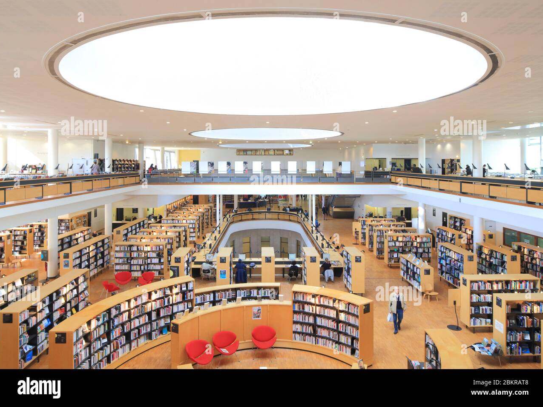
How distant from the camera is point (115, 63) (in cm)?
834

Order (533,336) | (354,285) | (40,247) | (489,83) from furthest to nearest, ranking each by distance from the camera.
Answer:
(40,247) → (354,285) → (533,336) → (489,83)

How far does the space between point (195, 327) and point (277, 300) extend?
2.27m

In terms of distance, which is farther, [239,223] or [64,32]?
[239,223]

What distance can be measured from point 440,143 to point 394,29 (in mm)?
20082

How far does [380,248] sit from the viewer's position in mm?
18148

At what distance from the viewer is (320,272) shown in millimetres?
14437

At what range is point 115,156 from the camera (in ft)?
79.1

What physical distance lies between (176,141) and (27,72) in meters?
16.9

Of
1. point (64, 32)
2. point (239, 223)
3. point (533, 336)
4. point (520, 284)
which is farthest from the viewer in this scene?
point (239, 223)

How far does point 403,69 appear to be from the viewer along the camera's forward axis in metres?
8.92

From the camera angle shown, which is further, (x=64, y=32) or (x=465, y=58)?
(x=465, y=58)

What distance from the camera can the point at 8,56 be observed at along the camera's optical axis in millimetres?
5353

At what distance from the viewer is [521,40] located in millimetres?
4740

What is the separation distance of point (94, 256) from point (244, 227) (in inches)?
460

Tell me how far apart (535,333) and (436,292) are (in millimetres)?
4327

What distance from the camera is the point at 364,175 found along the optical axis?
19.2 meters

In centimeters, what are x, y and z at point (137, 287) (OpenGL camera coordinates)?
(-356, -224, -941)

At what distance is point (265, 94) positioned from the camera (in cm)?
1080

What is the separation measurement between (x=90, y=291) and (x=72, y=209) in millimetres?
3074

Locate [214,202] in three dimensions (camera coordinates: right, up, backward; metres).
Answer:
(-5.61, 0.06, -34.49)

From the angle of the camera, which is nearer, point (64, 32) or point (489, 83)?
point (64, 32)

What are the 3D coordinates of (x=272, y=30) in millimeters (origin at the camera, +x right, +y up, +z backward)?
(20, 4013, -8211)
